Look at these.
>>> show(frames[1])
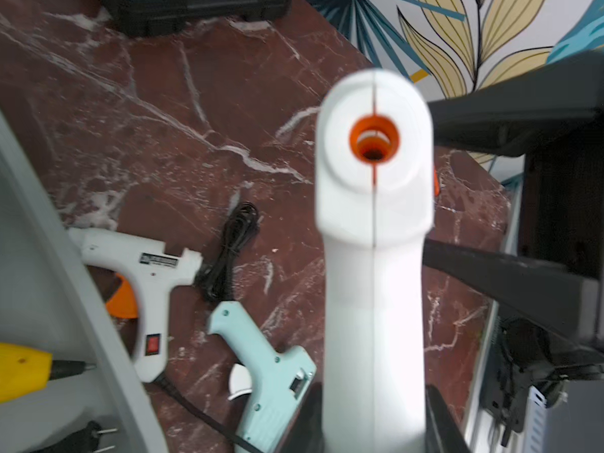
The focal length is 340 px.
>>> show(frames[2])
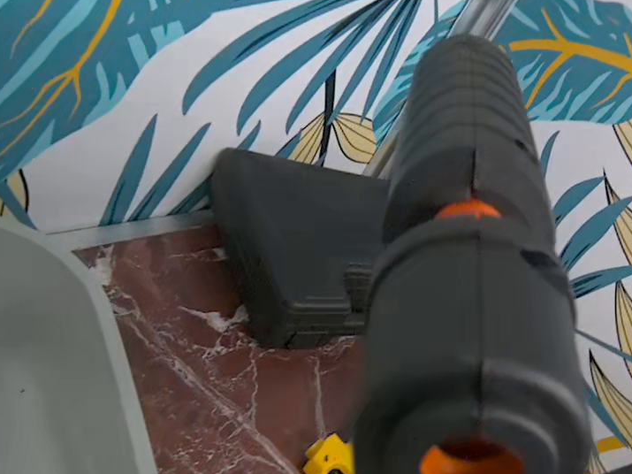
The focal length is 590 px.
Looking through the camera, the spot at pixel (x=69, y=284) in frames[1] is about 254mm away.
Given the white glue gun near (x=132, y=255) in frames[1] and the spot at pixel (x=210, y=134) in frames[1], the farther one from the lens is the spot at pixel (x=210, y=134) in frames[1].
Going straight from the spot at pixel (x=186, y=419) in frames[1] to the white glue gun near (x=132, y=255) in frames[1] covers 139mm.
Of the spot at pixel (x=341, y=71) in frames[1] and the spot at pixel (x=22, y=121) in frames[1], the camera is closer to the spot at pixel (x=22, y=121) in frames[1].
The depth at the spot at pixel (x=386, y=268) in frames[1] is 72mm.
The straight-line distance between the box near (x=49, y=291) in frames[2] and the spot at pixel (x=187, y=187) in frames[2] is 233mm.
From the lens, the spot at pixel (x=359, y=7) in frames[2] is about 598mm away.
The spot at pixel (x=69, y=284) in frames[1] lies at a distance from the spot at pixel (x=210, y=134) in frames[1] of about 224mm.
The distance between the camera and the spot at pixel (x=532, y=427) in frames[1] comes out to 419mm.
